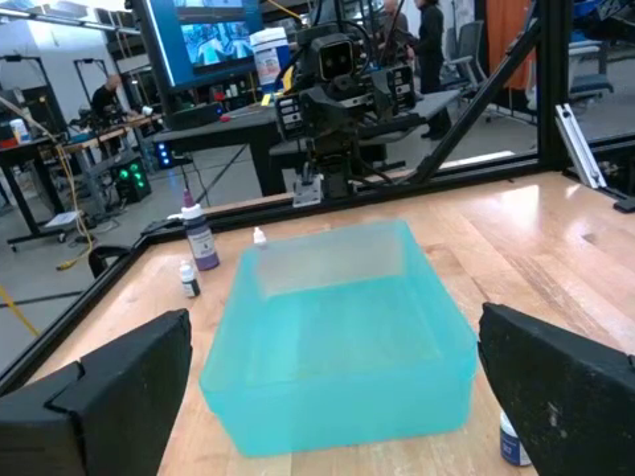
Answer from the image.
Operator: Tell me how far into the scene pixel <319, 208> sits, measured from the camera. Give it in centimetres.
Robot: 75.1 centimetres
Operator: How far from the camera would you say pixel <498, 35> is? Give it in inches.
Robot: 142.5 inches
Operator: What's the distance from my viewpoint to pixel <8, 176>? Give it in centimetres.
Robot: 326.2 centimetres
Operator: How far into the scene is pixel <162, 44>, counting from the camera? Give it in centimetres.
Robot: 108.0 centimetres
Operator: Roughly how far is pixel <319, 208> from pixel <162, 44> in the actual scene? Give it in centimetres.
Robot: 68.6 centimetres
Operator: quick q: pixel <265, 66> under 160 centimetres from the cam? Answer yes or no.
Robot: Yes
